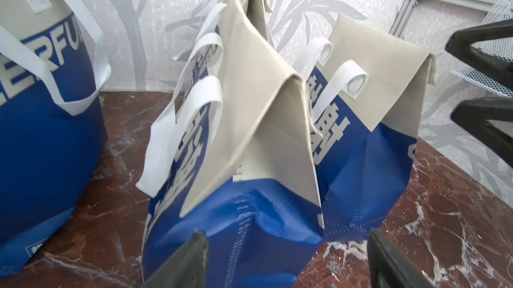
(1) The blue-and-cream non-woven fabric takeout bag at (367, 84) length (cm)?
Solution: Around 25.9 cm.
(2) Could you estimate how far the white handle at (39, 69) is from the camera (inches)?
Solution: Around 6.4 in.
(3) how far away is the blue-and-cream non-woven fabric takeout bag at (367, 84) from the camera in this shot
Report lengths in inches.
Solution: Around 8.5 in.
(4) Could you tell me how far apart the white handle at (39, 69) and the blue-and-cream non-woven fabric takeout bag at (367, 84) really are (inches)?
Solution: Around 10.9 in.
